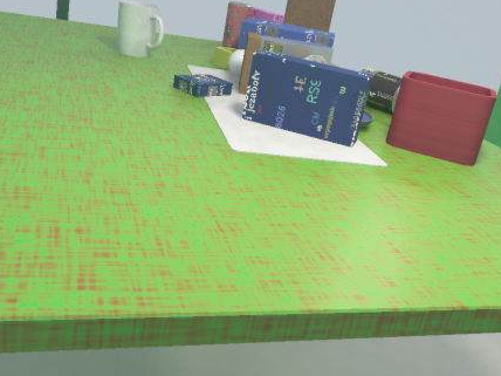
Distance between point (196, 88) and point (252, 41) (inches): 5.7
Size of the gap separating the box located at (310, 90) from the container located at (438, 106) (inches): 2.4
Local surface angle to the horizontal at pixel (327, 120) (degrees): 90
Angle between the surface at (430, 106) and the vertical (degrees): 0
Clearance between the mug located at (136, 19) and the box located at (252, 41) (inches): 8.2
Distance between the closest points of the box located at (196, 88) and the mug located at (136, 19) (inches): 8.1
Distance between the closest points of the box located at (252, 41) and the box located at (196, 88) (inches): 1.1
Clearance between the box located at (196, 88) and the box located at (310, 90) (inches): 4.1
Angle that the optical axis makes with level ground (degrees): 21
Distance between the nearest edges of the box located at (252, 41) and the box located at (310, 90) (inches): 5.4
